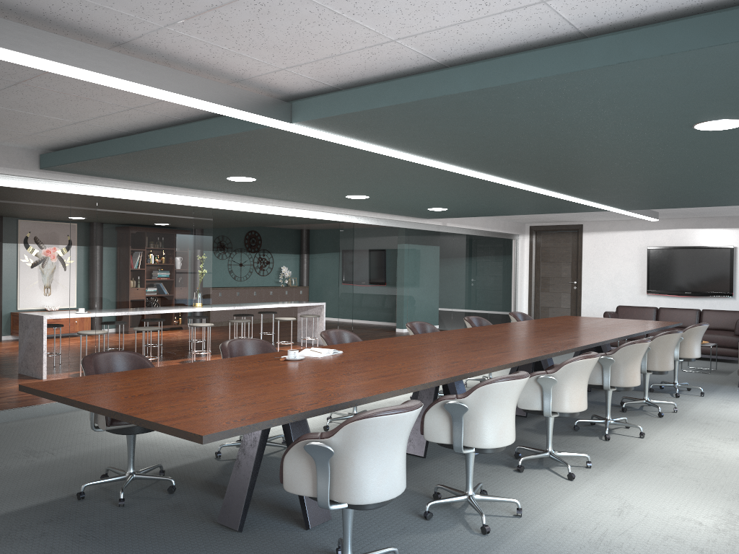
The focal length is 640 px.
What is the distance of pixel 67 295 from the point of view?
216 inches

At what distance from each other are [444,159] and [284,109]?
1431 millimetres

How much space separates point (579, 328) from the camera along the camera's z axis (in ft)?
20.9

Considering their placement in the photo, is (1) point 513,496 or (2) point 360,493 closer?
(2) point 360,493

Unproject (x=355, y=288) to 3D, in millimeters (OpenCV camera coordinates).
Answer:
(-188, 149, 8536)

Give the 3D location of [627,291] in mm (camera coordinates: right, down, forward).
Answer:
(4527, 247, 11228)

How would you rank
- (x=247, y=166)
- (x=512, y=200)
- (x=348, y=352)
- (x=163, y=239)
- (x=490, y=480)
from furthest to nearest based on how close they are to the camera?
(x=512, y=200)
(x=163, y=239)
(x=247, y=166)
(x=348, y=352)
(x=490, y=480)

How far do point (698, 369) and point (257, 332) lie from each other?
759cm

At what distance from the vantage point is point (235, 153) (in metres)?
4.31

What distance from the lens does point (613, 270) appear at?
11.4 metres

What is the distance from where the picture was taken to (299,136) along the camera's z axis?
3.73 metres

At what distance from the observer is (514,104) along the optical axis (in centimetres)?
293

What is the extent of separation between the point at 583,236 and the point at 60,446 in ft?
31.7

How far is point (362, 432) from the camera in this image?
7.57 ft

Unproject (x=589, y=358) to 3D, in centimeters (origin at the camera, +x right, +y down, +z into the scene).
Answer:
(134, 50, 390)

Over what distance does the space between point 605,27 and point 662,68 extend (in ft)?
0.87

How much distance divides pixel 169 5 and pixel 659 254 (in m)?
10.2

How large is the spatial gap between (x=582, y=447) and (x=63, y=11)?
4140 mm

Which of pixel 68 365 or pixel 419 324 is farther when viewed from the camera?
pixel 419 324

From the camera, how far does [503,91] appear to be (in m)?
2.73

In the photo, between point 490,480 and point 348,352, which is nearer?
point 490,480

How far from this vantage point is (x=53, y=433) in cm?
480

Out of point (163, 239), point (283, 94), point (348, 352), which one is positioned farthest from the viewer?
point (163, 239)
